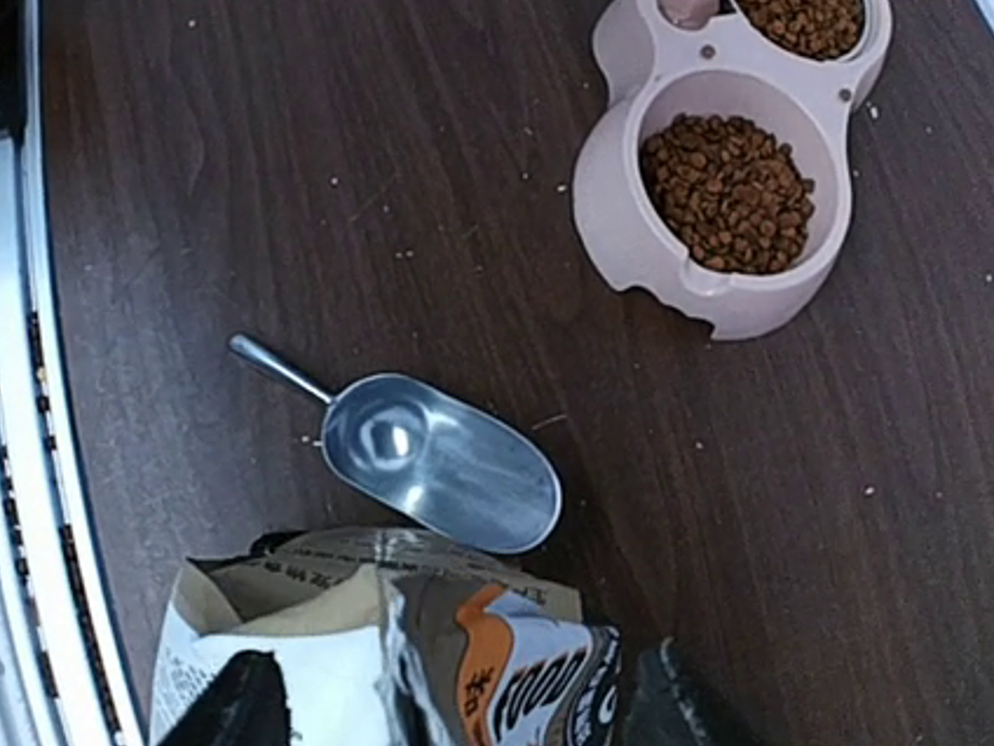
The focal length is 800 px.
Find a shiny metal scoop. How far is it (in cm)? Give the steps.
Position in the image: (411, 444)
Edge pixels: (364, 490), (418, 381)
Span in the image = √((418 - 364)² + (490 - 381)²) = 122 px
True span ≈ 5.6 cm
Distance = focal length · true span / span in the image = 800 · 5.6 / 122 = 36.7 cm
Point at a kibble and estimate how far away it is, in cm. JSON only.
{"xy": [727, 191], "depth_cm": 40.8}
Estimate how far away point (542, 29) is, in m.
0.479
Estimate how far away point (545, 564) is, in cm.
37.7
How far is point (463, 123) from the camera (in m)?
0.453
